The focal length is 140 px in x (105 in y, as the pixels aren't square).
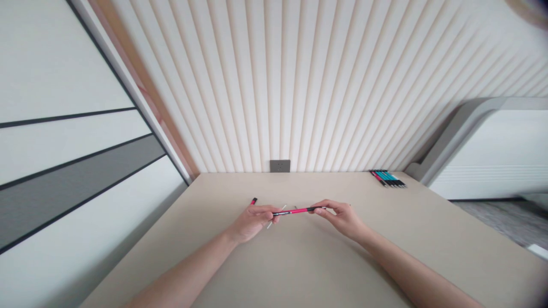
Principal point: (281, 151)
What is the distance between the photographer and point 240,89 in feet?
3.200

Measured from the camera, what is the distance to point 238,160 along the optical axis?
4.521 feet

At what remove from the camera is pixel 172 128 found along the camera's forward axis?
463 mm

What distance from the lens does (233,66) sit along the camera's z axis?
0.897 meters

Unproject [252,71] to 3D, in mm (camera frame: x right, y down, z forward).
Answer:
(-193, -715, 917)

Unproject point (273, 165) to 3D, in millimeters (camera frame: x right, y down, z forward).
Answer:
(-32, 77, 581)

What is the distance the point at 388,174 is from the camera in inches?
23.86

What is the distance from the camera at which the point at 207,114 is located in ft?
3.609

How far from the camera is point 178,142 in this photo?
19.55 inches

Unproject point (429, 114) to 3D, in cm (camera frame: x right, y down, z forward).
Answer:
(52.4, -17.4, 47.8)

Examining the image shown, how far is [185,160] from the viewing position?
54.8 centimetres

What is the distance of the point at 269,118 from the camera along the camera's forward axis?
0.452 metres
